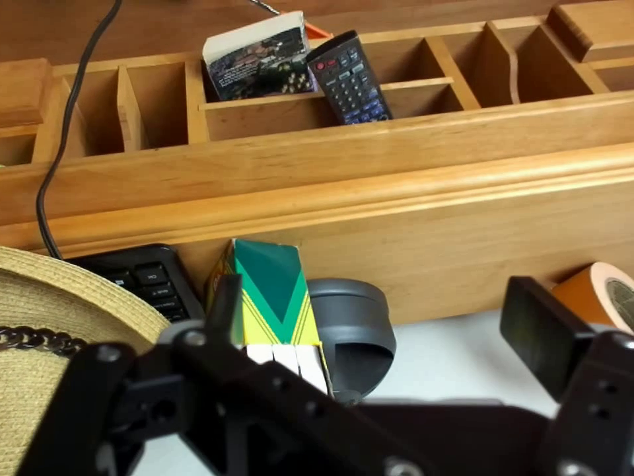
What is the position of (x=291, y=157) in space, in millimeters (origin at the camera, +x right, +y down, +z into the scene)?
(-20, -62, 372)

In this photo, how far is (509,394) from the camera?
1.872 ft

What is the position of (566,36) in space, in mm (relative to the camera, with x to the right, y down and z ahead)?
(272, -220, 554)

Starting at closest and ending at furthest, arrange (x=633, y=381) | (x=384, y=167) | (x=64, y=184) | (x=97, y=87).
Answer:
1. (x=633, y=381)
2. (x=64, y=184)
3. (x=384, y=167)
4. (x=97, y=87)

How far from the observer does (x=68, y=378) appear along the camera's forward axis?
0.096 m

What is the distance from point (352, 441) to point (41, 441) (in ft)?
0.172

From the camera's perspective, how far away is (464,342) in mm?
599

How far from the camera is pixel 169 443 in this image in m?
0.506

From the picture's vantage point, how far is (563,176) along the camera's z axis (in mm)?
399

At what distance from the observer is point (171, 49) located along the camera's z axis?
26.19 inches

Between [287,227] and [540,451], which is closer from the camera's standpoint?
[540,451]

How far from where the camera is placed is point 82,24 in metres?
0.612

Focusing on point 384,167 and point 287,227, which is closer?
point 287,227

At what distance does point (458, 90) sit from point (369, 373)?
29.3 cm

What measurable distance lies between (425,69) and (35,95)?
1.364ft

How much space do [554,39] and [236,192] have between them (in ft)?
1.374

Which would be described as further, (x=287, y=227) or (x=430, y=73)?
(x=430, y=73)

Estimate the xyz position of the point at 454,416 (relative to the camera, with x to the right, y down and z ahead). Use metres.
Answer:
(0.026, 0.034, 0.095)

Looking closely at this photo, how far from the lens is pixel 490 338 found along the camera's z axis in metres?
0.604

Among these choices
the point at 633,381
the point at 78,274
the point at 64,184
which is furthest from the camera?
the point at 64,184

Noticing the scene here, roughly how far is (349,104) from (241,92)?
4.76 inches

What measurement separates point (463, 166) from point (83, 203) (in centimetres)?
29.7

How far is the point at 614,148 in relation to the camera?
0.416 m
